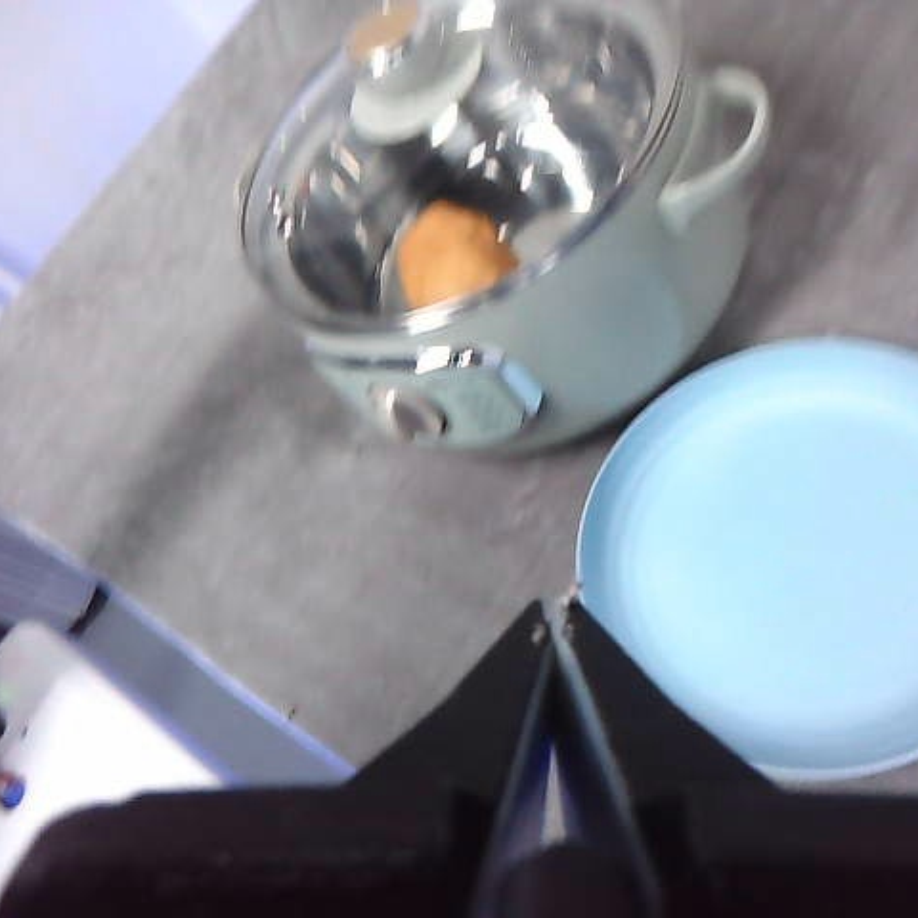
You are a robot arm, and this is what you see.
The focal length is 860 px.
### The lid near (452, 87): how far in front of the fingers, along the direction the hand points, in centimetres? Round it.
Approx. 31 centimetres.

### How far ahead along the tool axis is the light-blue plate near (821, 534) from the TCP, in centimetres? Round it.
Approx. 24 centimetres.

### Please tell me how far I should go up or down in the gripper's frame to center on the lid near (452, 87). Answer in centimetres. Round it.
9 centimetres up.

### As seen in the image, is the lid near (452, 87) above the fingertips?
Yes.

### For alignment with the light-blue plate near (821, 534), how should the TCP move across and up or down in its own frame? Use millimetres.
122 millimetres to the right / 103 millimetres down.

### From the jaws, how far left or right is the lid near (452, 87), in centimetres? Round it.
5 centimetres to the left.

